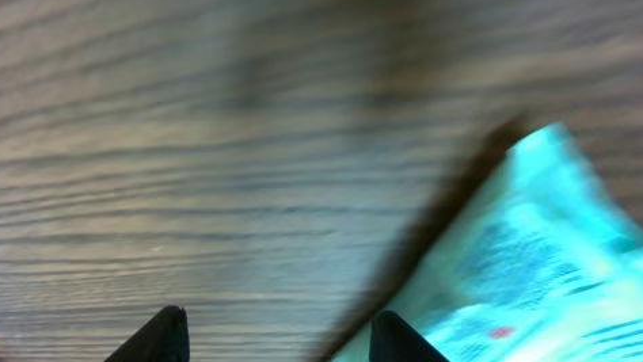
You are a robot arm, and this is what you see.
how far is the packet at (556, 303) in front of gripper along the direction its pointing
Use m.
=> 0.025 m.
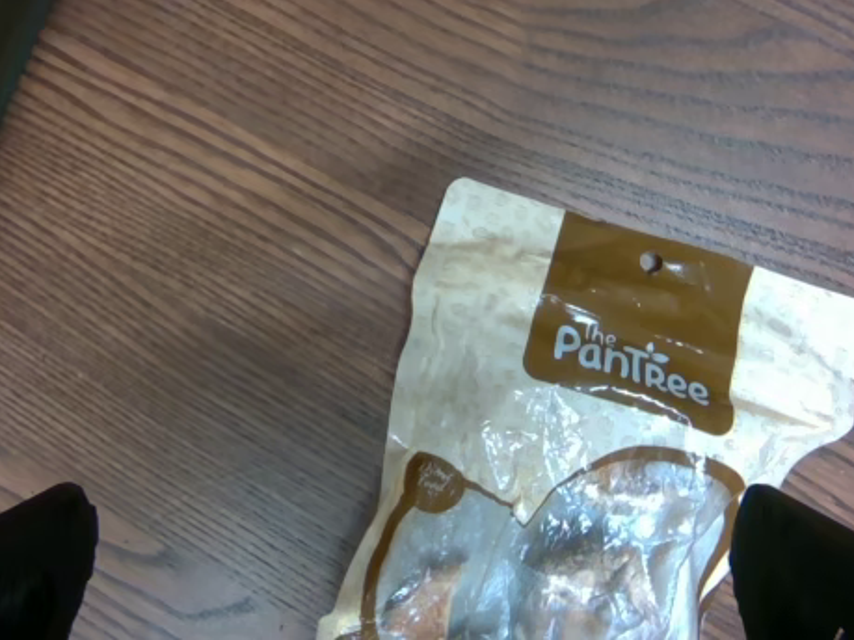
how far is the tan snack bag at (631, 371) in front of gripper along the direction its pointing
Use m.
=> 0.098 m.
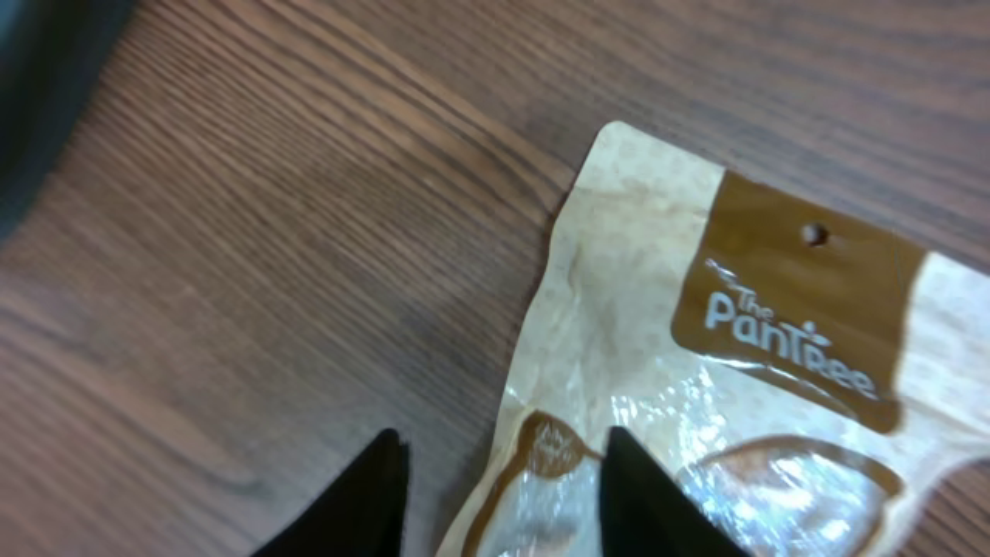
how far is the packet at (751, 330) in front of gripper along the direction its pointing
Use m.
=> 0.054 m.
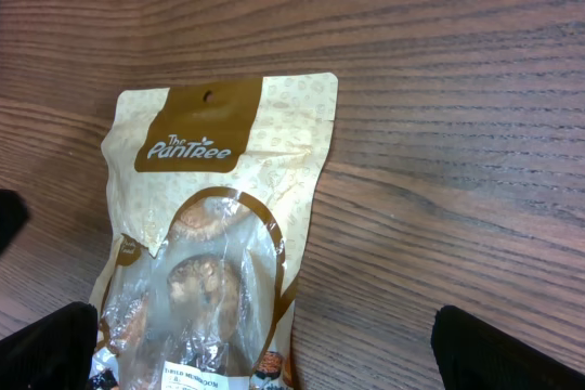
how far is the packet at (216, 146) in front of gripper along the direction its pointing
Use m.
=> 0.117 m.
